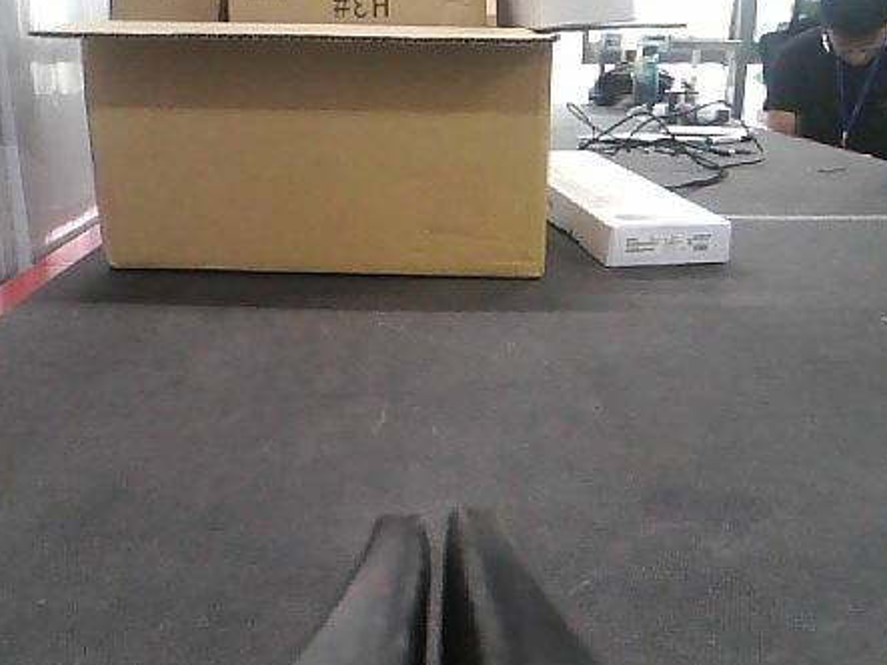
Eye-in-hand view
Query: Tell me the distance from the viewpoint to the cardboard box at (351, 149). In millimeters, please. Tell me briefly.
Result: Looks like 952 millimetres.
